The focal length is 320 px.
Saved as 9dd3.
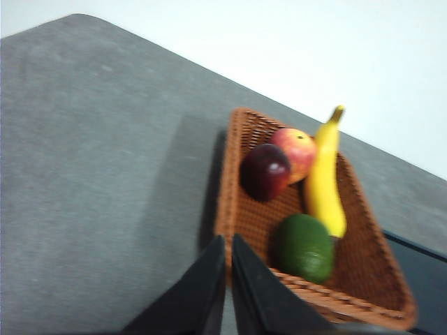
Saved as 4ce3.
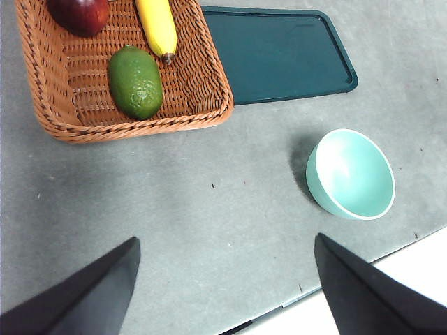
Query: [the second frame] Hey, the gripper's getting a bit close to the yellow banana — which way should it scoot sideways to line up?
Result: Left.
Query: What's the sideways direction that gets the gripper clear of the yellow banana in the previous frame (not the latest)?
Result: Left.
